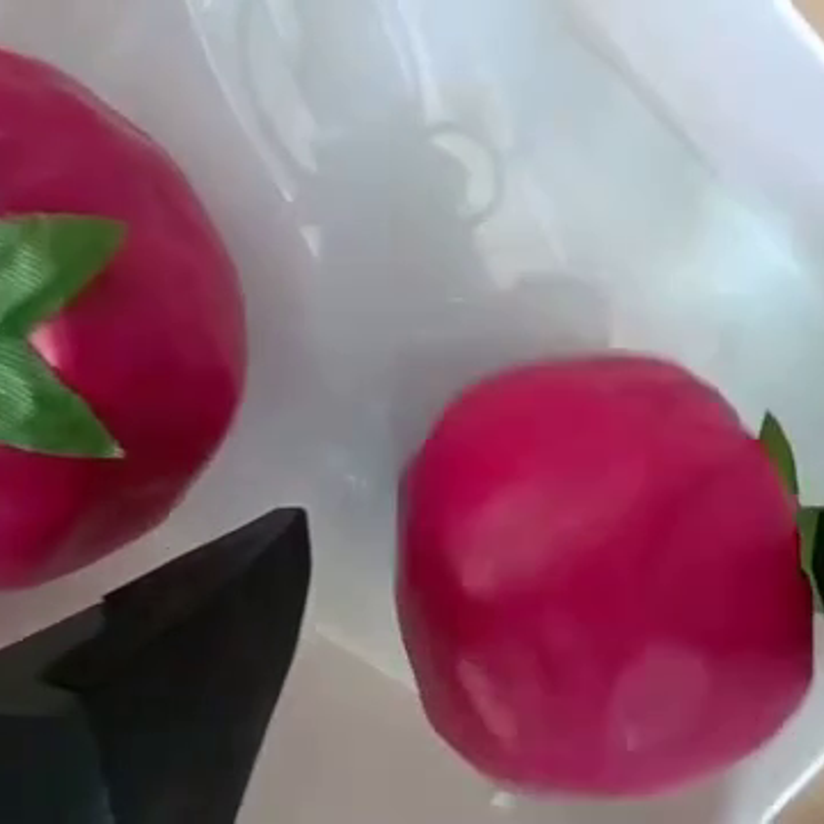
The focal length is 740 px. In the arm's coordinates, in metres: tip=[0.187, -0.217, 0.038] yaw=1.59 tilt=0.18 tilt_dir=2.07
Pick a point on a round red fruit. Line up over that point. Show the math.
Round red fruit: at (603, 575)
Where the gripper would land: (572, 547)
Offset right in the picture ≈ 0.002 m
Offset up in the picture ≈ 0.000 m
Picture right, in the arm's axes = (cos(yaw), sin(yaw)) = (cos(1.59), sin(1.59)) = (-0.019, 1.000)
Picture up, in the arm's axes = (-sin(yaw), cos(yaw)) = (-1.000, -0.019)
Move = offset right × picture right + offset up × picture up = 0.002 × (-0.019, 1.000) + 0.000 × (-1.000, -0.019) = (0.000, 0.002) m
Goal = tip + move = (0.187, -0.217) + (0.000, 0.002) = (0.187, -0.215) m
Distance to move = √(0.000² + 0.002²) = 0.002 m
Lined up to begin with (within 0.02 m)? 0.002 < 0.02, so yes
